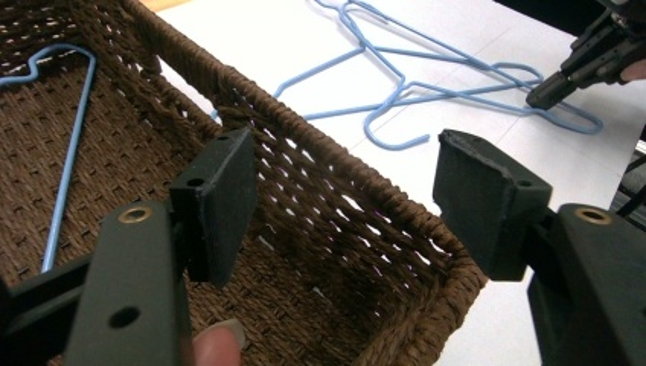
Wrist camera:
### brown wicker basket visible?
yes

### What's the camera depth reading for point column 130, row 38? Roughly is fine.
223 mm or so.

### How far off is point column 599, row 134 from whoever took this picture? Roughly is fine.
356 mm, roughly.

